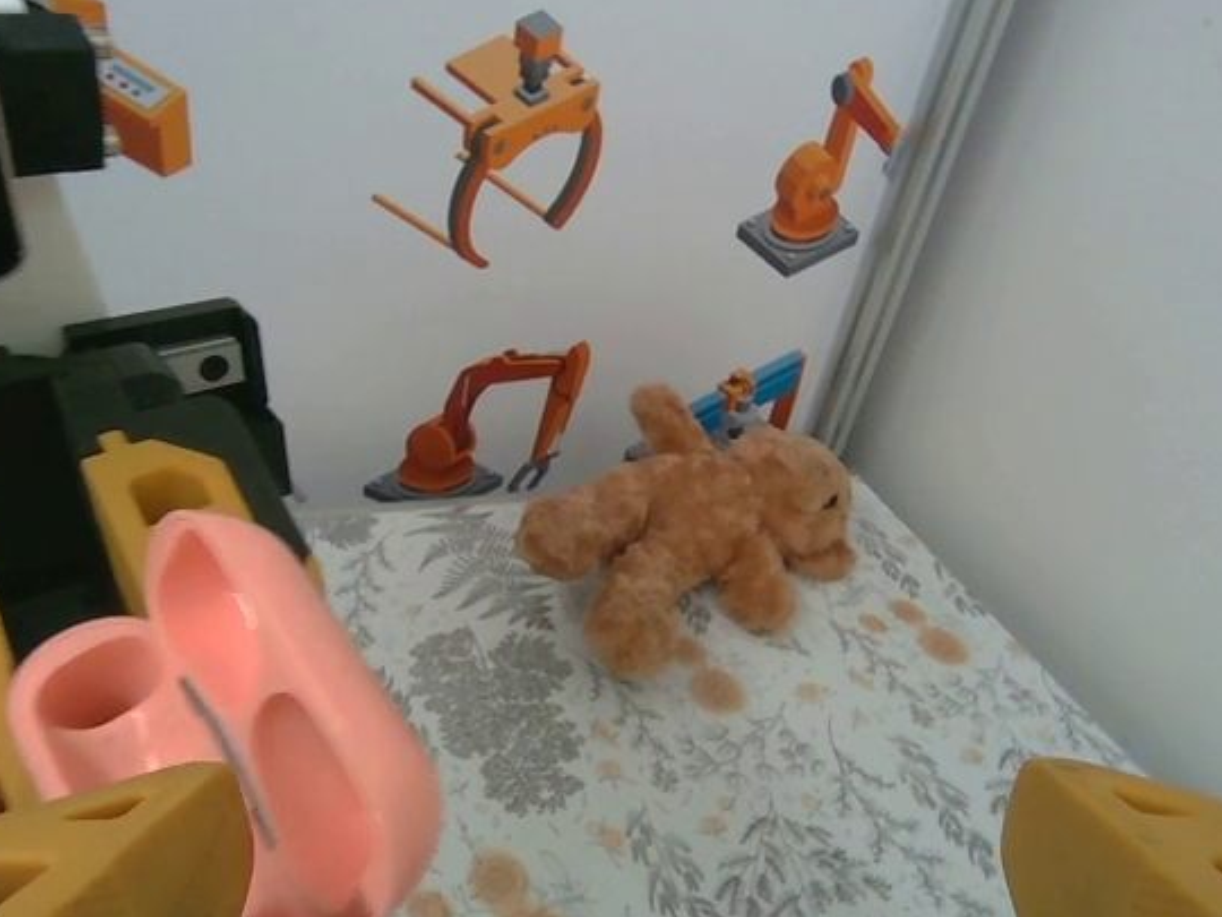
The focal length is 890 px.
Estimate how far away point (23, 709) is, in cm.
11.1
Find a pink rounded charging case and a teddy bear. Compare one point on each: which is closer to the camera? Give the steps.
Pink rounded charging case: at (241, 671), depth ≈ 11.7 cm
Teddy bear: at (752, 512), depth ≈ 68.7 cm
Depths: 11.7 < 68.7
Answer: pink rounded charging case
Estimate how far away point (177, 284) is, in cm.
62.2
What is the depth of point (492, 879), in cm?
46.9
